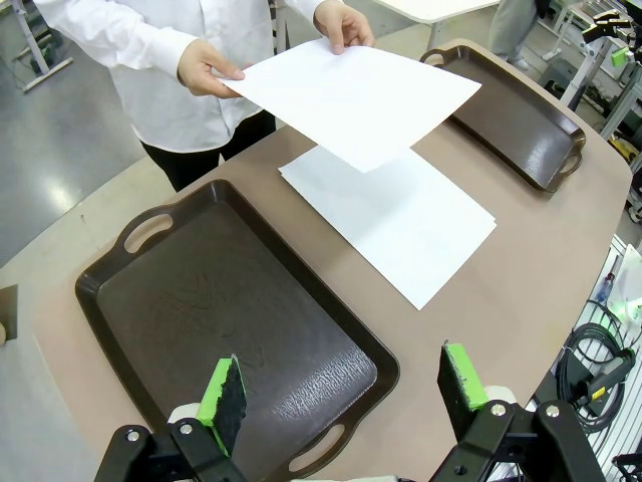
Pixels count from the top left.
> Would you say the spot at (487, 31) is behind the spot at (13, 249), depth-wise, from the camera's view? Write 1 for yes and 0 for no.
1
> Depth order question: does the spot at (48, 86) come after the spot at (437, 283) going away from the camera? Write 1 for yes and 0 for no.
1
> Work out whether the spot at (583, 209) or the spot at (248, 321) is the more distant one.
Looks like the spot at (583, 209).
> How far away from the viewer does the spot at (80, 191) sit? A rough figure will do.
The depth is 156 centimetres.
